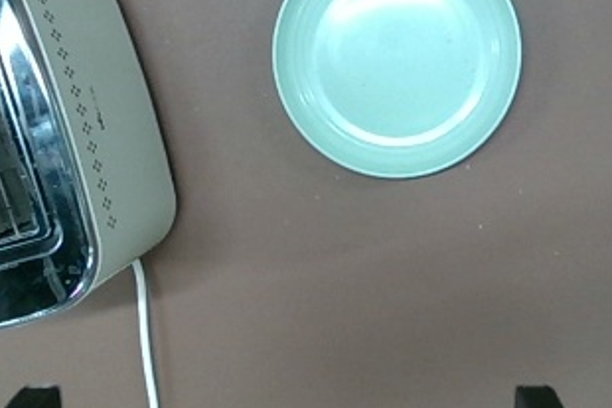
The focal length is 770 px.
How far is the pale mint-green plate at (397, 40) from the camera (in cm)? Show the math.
True span ≈ 19.7 cm
Edges: (273, 53), (520, 53)
Span in pixels = 520 - 273 = 247 px
Distance = focal length · true span / span in pixels = 770 · 19.7 / 247 = 61.4 cm
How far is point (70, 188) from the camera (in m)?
0.486
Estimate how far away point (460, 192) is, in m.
0.639
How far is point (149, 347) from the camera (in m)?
0.680
